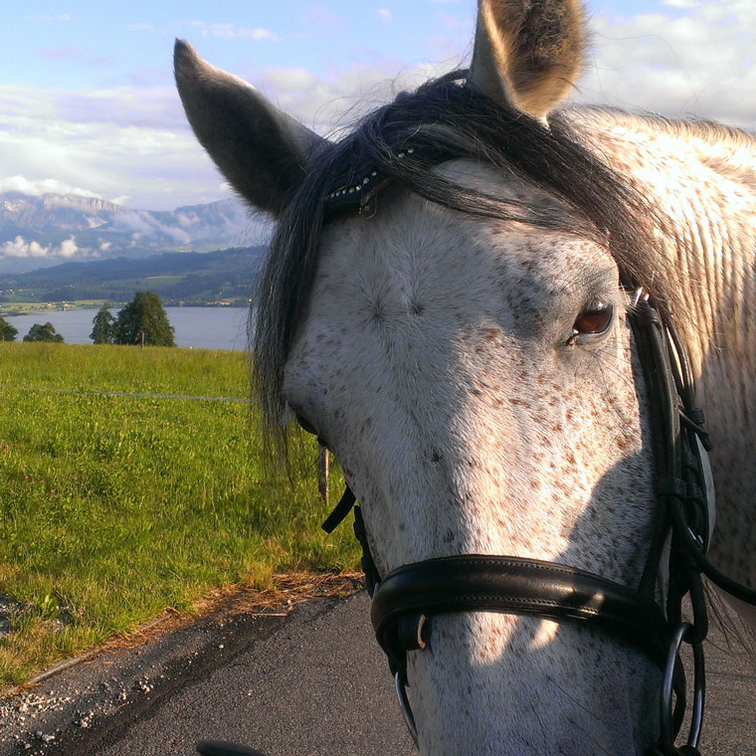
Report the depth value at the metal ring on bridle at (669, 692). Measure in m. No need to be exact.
I'd say 0.57 meters.
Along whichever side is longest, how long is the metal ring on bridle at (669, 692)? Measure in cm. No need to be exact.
About 7 centimeters, I think.
